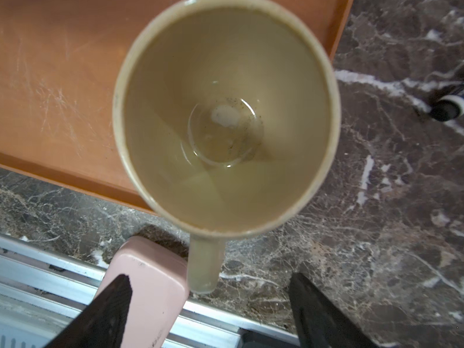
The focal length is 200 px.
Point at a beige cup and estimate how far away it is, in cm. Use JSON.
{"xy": [226, 110], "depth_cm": 15.5}
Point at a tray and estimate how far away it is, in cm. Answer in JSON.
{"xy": [25, 57], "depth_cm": 16.0}
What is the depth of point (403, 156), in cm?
16.1
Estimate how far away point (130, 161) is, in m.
0.078
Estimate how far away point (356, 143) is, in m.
0.161
